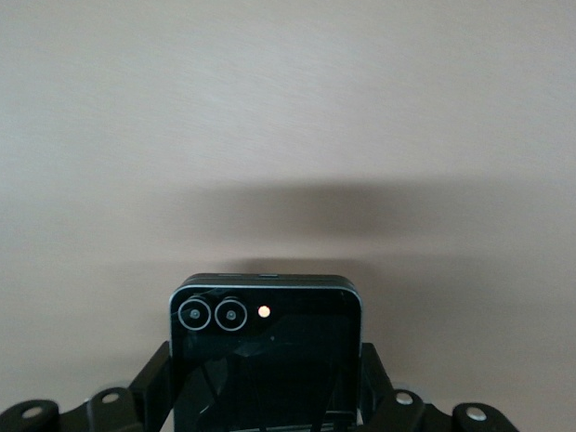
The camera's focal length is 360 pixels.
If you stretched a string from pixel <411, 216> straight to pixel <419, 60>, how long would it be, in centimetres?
7.9 centimetres

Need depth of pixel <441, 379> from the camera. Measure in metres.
0.208 metres

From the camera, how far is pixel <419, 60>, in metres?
0.179 metres

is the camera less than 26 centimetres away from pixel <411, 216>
yes

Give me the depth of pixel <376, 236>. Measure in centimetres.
19.5 centimetres

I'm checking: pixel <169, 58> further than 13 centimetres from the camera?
yes

